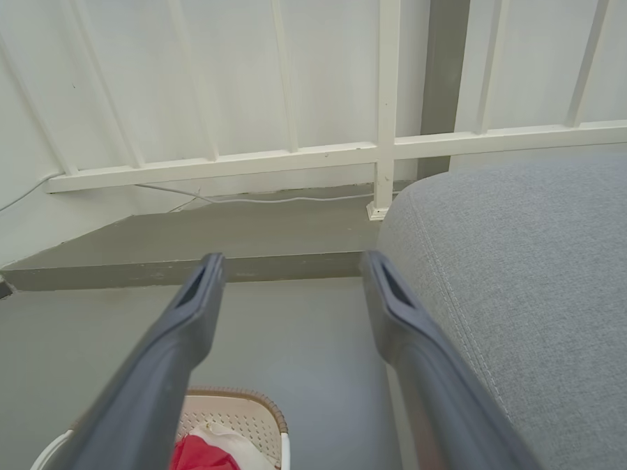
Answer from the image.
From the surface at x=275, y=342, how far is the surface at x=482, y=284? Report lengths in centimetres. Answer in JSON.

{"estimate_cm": 44.6}

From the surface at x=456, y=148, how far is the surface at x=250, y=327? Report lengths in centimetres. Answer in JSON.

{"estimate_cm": 57.3}

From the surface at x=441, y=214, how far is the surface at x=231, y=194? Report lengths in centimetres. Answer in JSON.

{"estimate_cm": 76.4}

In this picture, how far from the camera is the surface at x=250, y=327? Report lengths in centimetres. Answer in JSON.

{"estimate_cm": 68.0}

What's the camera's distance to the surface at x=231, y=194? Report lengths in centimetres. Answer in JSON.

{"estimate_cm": 103.1}

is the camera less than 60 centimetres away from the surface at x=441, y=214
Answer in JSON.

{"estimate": true}

